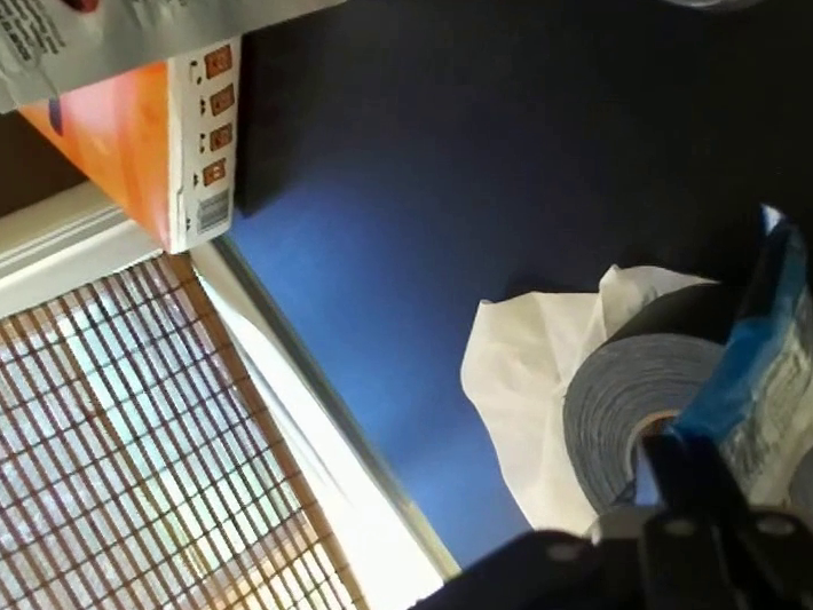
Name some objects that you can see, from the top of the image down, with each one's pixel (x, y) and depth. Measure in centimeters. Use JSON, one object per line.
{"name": "orange cardboard box", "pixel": [159, 139], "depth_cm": 48.3}
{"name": "white paper", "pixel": [522, 354], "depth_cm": 47.0}

